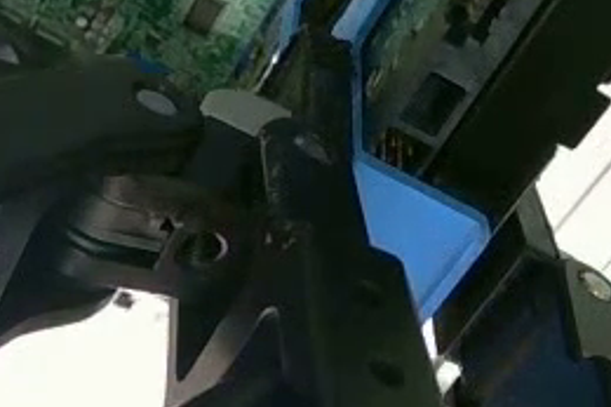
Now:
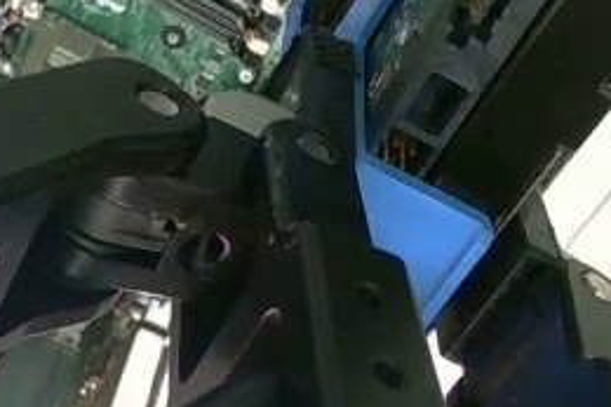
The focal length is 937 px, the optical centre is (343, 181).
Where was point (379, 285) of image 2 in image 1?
on the gripper
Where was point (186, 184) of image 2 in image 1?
on the gripper
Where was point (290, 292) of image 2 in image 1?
on the gripper
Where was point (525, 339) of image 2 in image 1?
on the gripper
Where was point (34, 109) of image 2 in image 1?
on the gripper
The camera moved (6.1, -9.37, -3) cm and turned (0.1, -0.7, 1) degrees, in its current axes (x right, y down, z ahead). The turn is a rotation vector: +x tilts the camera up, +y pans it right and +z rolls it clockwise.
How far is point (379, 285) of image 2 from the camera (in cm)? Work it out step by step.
Match in image 1: it moves with the camera, so can't triangulate
Depth ≈ 9.1 cm
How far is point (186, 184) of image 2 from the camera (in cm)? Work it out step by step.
Match in image 1: it moves with the camera, so can't triangulate
Depth ≈ 10.6 cm
